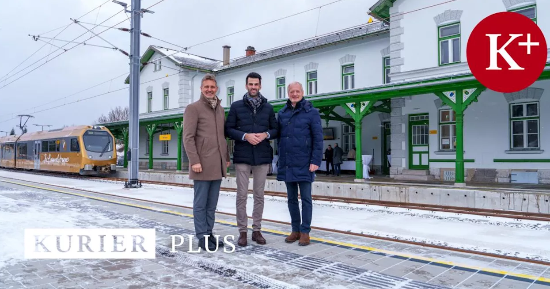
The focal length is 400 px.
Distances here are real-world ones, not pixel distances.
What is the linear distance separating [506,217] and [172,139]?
23.5m

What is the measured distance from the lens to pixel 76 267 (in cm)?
374

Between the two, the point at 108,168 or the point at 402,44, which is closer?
the point at 402,44

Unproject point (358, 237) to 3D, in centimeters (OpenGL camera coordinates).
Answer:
(107, -120, -509)

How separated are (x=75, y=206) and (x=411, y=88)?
9429 millimetres

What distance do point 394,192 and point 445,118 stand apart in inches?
182

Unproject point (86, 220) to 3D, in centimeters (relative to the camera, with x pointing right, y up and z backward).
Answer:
(-298, -120, -628)

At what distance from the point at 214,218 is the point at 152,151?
21582mm

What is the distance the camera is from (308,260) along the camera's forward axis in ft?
13.0

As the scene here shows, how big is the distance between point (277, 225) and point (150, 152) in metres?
20.0

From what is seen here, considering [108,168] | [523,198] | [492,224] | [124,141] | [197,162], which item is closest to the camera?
[197,162]

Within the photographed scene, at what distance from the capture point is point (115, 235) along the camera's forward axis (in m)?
5.13

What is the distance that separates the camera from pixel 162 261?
396 centimetres

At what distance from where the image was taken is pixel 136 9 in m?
13.3

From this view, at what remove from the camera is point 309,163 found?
463 centimetres

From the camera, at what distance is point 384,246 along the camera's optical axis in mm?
4609

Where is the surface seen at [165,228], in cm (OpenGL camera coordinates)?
(-156, -120, -568)

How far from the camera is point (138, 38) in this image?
13.5m

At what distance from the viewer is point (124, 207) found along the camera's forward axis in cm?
793

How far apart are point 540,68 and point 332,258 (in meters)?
9.47

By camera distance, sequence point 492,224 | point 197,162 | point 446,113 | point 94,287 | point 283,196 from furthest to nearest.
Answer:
point 446,113
point 283,196
point 492,224
point 197,162
point 94,287

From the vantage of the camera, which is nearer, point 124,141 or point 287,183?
point 287,183

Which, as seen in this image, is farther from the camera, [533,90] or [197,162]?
[533,90]
